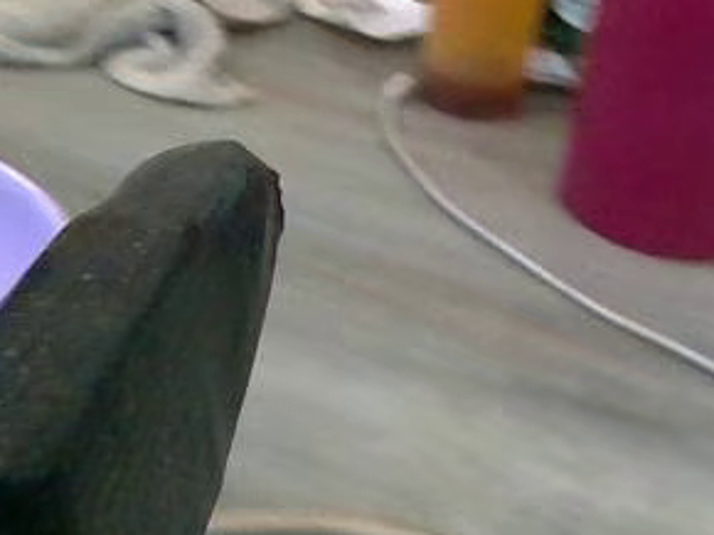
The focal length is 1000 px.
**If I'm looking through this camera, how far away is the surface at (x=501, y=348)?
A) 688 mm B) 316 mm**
B) 316 mm

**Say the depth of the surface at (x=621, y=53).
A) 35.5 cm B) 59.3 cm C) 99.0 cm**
A) 35.5 cm

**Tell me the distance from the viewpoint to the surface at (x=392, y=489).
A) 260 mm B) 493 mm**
A) 260 mm

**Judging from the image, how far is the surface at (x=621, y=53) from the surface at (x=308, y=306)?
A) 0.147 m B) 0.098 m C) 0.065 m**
A) 0.147 m

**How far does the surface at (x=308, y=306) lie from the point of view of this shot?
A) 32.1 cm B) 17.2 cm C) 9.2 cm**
A) 32.1 cm

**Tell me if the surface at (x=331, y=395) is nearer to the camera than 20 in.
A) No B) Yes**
B) Yes

